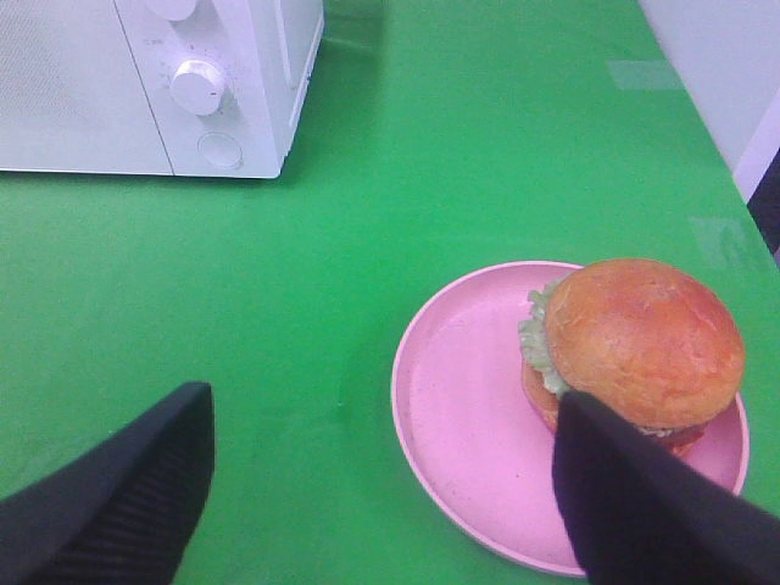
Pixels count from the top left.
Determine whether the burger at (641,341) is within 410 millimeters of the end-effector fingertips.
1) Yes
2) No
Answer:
1
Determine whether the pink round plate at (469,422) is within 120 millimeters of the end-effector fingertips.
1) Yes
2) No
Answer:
2
